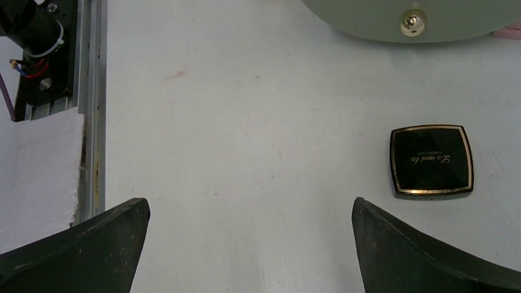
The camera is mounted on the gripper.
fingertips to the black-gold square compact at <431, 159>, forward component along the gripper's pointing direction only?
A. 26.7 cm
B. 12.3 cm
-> B
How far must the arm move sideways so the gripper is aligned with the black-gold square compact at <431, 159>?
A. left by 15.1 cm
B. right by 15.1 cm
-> B
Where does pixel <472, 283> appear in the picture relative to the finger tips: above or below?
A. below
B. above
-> A
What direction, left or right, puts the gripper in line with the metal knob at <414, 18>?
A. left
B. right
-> B
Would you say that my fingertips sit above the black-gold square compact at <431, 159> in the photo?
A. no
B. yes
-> A
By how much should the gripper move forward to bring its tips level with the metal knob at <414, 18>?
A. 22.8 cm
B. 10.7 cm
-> A
